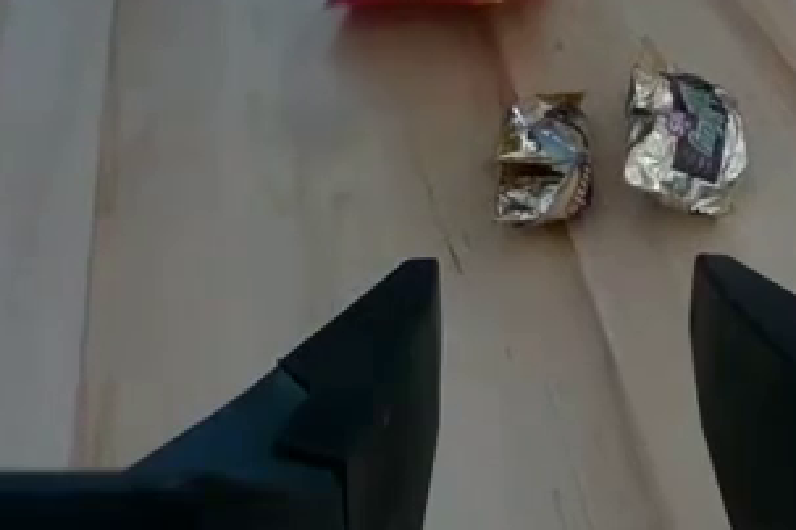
- distance from camera to the gold-wrapped candy at <547, 137>: 22.6 cm
- the gold-wrapped candy at <547, 137> width (real): 2.5 cm
- true length of the gold-wrapped candy at <547, 137>: 3.5 cm
